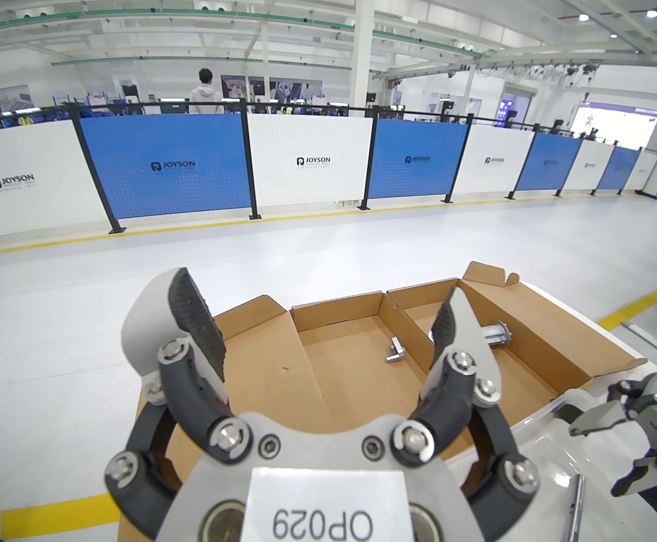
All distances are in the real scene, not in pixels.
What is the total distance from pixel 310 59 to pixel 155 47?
7.527ft

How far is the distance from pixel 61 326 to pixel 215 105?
2.250 m

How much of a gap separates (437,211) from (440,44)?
3338 millimetres

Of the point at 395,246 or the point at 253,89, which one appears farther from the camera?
the point at 253,89

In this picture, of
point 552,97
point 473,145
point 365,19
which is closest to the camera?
point 365,19

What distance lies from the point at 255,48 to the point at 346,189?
283.5 centimetres

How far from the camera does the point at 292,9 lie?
11.633ft

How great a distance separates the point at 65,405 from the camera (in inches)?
39.14

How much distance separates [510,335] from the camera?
0.471 m

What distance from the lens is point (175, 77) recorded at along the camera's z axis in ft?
11.314

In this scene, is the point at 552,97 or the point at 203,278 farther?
the point at 552,97

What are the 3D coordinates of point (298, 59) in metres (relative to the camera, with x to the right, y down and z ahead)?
(-0.336, -3.470, 3.757)

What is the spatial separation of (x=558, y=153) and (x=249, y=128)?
4.970m

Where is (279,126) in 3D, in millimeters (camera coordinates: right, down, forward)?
(-406, -1554, 2486)

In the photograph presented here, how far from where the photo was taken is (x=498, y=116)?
4.584 metres

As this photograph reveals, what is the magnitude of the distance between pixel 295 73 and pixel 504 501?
4.963 m

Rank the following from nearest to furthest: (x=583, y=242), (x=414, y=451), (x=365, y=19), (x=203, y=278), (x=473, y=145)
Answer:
(x=414, y=451)
(x=203, y=278)
(x=365, y=19)
(x=583, y=242)
(x=473, y=145)

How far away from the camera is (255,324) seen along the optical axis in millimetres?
458

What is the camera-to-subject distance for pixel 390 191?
11.007ft

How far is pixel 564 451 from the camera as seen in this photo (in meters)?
0.325

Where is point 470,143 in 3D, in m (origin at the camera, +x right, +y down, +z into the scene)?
(2.104, -1.858, 3.320)

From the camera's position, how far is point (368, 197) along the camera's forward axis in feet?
10.789

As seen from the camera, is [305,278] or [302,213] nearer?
[305,278]
